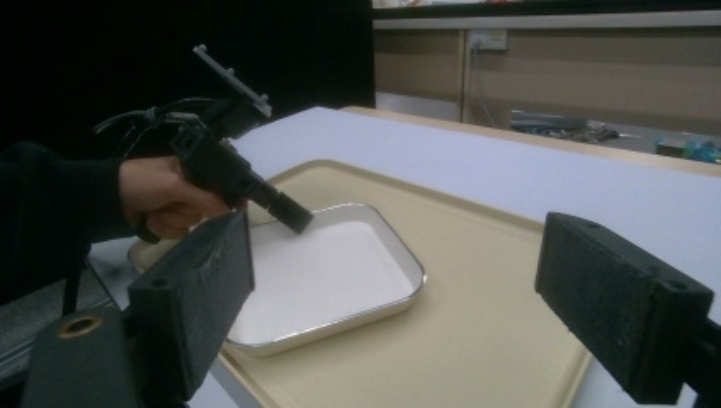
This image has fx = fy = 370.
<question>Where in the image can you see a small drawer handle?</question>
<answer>I don't see any small drawer handle in this image.</answer>
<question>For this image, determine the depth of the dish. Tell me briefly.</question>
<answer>The camera sees the dish at a depth of 31.4 centimeters.</answer>
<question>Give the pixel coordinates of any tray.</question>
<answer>(476, 281)</answer>
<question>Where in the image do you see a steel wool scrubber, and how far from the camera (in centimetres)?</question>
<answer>I can't tell, because I don't see any steel wool scrubber.</answer>
